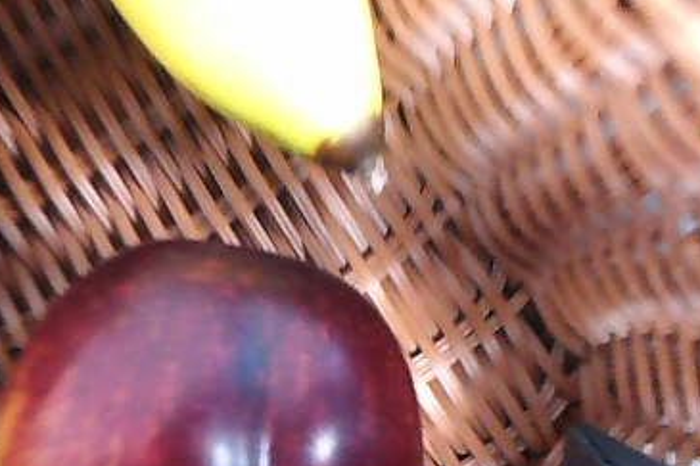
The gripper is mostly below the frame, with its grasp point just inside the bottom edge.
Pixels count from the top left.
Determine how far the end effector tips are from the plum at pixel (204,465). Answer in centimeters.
around 1.6 cm
